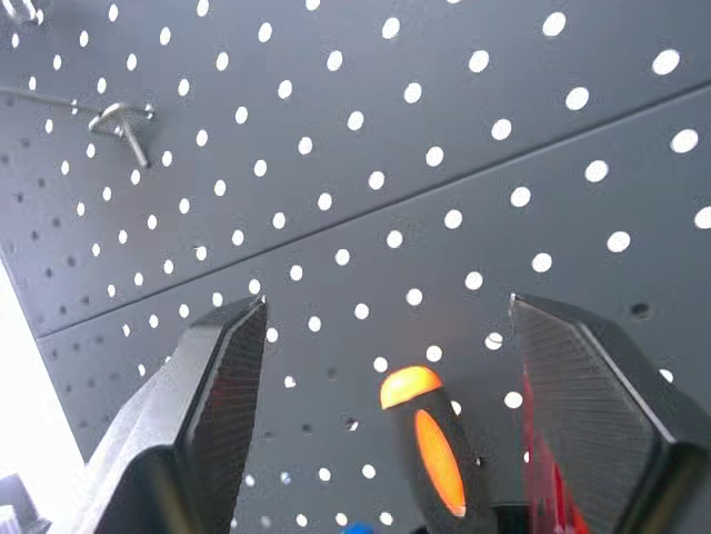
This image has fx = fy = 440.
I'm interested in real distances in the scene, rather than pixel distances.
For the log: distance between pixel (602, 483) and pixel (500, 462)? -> 10.1 cm
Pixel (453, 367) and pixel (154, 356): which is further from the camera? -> Pixel (154, 356)
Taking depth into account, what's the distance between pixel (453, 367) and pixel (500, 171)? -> 7.3 cm
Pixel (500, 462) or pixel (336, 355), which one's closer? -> Pixel (500, 462)
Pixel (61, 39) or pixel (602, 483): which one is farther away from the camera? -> Pixel (61, 39)
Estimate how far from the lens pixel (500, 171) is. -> 14.6 cm
